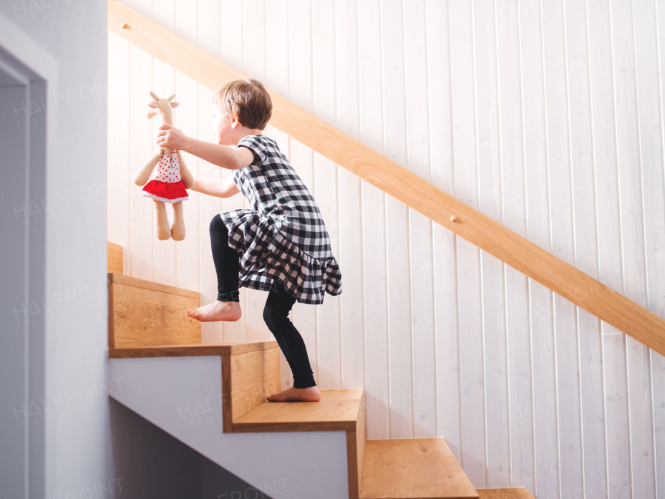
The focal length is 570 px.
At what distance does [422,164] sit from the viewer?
6.74 ft

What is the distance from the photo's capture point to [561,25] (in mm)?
2077

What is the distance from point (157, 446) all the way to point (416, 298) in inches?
38.4

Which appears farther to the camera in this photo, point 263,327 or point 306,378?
point 263,327

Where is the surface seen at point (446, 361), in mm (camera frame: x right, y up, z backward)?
(397, -389, -1965)

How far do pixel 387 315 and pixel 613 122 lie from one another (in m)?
1.06

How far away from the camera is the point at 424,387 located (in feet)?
6.42

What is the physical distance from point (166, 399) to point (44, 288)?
0.40 metres

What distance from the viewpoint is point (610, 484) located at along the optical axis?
189 cm

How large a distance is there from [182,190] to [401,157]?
0.84 meters

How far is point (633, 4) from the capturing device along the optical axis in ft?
6.80

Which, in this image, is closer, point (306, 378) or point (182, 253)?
point (306, 378)

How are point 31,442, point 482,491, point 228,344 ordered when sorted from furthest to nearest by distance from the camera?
point 482,491
point 228,344
point 31,442

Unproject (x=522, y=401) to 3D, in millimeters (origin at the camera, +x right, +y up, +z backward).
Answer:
(655, -525, -1933)

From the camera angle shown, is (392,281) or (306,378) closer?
(306,378)

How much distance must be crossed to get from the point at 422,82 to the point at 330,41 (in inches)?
14.7

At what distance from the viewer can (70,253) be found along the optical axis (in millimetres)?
1291

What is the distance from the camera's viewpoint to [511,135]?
2045 millimetres

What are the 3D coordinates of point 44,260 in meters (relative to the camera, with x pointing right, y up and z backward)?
(-0.60, -0.02, -1.19)

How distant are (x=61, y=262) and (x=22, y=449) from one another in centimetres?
39

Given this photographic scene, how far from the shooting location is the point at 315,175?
2.06m

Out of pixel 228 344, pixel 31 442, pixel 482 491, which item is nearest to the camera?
pixel 31 442

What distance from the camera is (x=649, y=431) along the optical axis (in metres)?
1.90
